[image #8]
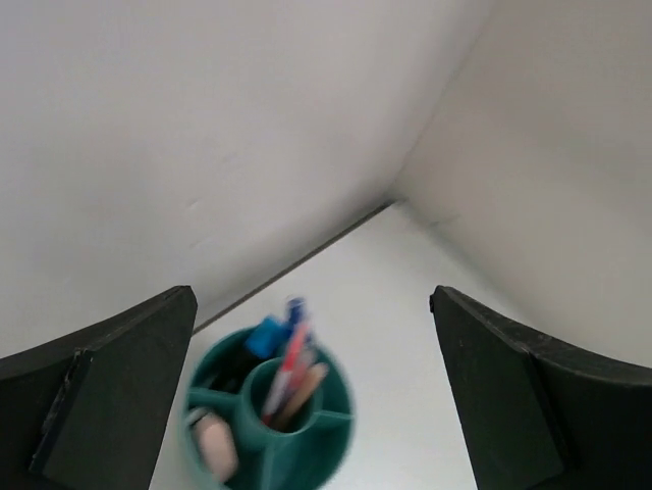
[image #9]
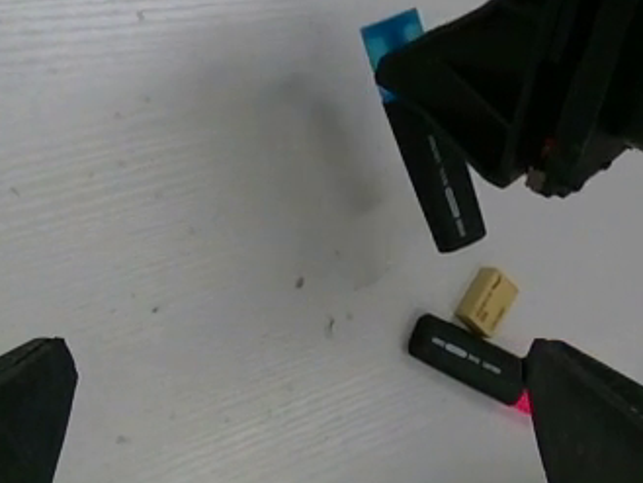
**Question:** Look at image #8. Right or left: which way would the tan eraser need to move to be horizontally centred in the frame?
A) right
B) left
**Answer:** A

